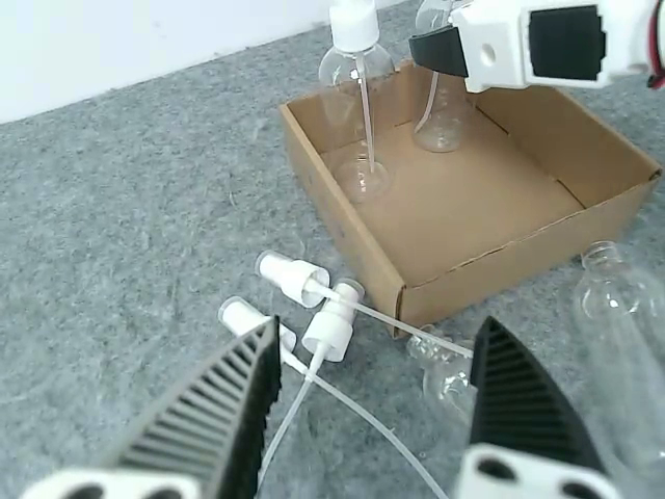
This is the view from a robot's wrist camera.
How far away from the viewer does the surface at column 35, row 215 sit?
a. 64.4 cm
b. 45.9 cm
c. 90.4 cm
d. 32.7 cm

d

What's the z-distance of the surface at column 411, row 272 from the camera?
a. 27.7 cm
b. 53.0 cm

a

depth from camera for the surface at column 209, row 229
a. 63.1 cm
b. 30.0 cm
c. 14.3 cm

b

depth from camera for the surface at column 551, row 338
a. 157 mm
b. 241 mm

b

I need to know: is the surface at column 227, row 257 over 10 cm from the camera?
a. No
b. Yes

b

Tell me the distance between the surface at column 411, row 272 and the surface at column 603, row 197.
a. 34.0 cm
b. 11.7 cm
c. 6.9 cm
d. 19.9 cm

b

